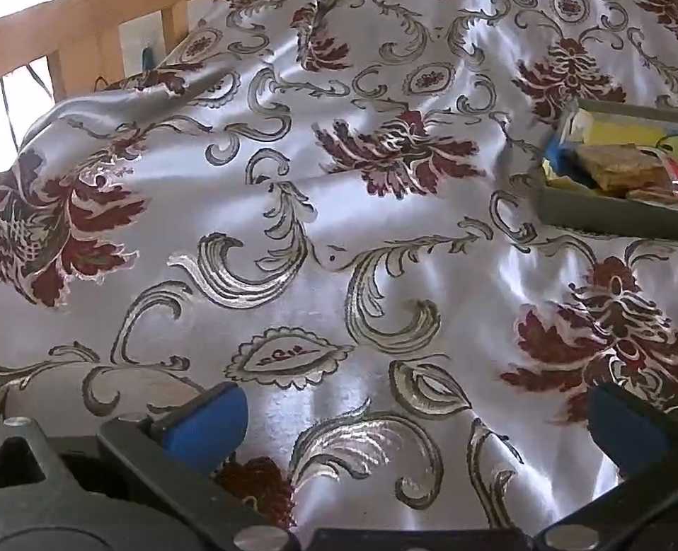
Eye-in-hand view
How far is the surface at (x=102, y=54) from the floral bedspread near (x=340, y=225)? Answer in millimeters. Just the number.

402

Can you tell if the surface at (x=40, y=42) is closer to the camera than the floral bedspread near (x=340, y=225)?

no

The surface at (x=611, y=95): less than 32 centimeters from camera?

no

